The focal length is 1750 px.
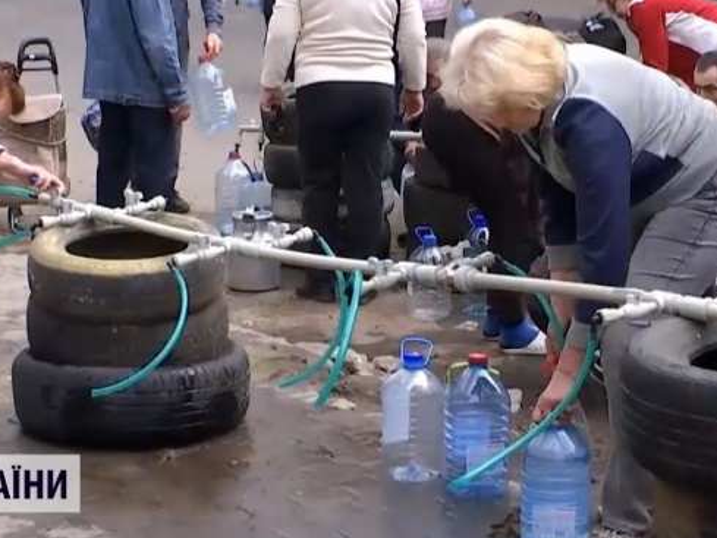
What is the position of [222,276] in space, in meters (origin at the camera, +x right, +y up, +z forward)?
(-0.51, -0.03, 6.50)

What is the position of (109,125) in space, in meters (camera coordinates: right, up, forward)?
(-1.33, 0.77, 9.35)

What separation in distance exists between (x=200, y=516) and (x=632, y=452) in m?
1.65

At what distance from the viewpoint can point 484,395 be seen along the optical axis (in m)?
6.00

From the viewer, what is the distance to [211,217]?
1031 centimetres

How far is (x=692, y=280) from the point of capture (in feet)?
17.1

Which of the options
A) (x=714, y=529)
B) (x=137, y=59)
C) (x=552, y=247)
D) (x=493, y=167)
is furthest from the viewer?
(x=137, y=59)

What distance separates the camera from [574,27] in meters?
9.14

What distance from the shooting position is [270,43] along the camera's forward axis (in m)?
8.29

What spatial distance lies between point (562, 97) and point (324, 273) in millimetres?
4010

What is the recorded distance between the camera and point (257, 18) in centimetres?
1920

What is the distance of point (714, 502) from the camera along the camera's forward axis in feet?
14.7

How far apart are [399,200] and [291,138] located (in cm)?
131

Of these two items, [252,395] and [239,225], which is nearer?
[252,395]

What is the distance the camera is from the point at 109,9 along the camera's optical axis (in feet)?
29.9

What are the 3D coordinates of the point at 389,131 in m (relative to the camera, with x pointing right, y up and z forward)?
(0.15, 0.65, 8.32)

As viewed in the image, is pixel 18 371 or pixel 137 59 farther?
pixel 137 59

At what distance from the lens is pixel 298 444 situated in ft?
21.4

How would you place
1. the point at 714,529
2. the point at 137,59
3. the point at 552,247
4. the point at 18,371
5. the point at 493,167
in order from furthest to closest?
the point at 137,59 > the point at 493,167 > the point at 18,371 > the point at 552,247 > the point at 714,529

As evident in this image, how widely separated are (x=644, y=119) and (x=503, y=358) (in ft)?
9.23

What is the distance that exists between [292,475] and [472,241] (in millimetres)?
2518

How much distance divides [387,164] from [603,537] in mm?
3732

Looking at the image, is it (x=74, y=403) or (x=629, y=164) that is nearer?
(x=629, y=164)
